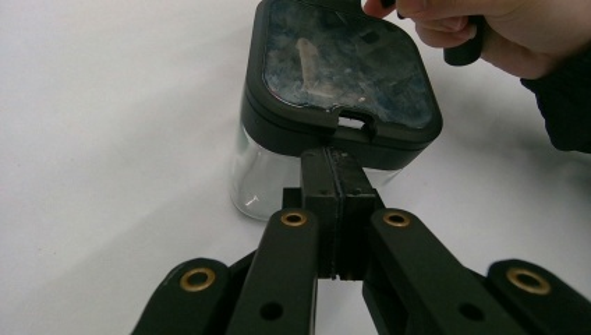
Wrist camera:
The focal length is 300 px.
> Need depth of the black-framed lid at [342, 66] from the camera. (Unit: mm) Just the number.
115
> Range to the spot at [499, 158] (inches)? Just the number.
9.5
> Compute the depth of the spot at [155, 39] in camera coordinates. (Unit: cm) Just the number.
22.1
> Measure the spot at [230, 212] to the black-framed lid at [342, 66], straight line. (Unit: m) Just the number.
0.094
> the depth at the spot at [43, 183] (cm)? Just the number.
14.6
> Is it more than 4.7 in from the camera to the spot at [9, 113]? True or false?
true
